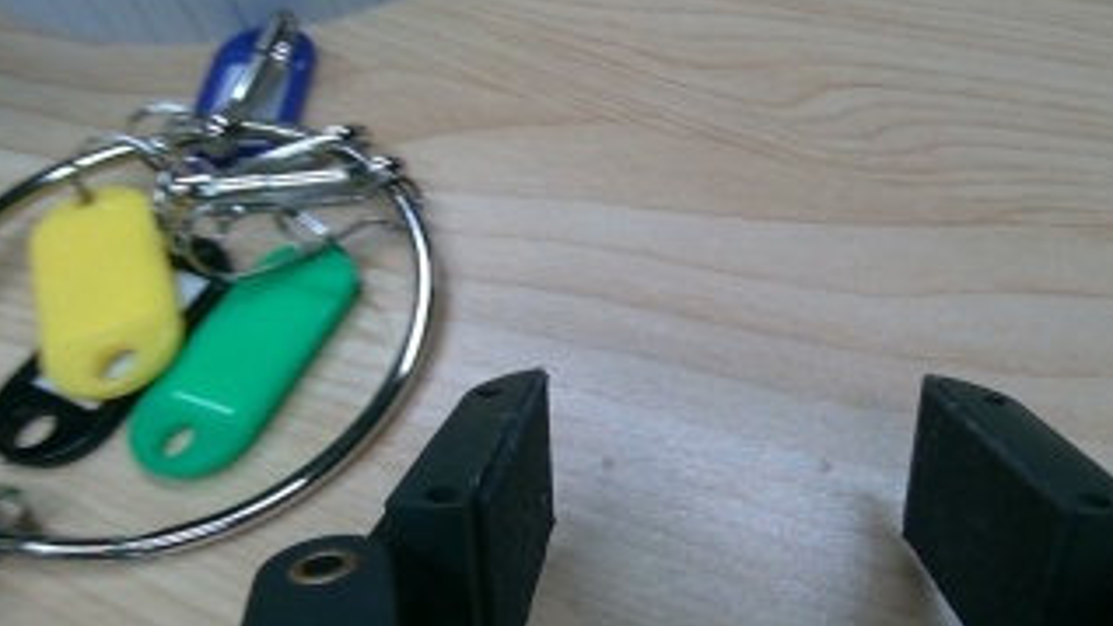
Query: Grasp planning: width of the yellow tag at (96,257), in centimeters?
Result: 2.3 cm wide.
